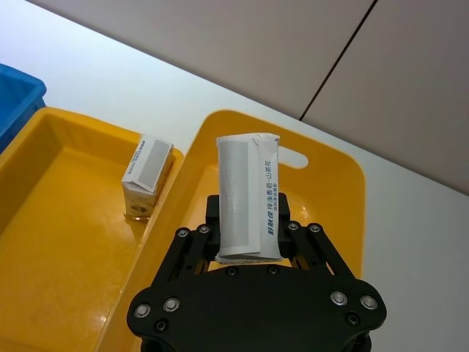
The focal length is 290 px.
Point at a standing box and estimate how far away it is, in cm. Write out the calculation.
Pixel: (146, 171)
Endpoints: (126, 170), (163, 185)
Apparent size = sqrt((163 - 126)^2 + (185 - 170)^2) = 40 px
True size ≈ 3.8 cm
Depth = focal length * true size / apparent size = 290 * 3.8 / 40 = 27.6 cm
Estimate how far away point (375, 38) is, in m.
0.333
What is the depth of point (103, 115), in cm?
41.4
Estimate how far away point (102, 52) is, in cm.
46.4
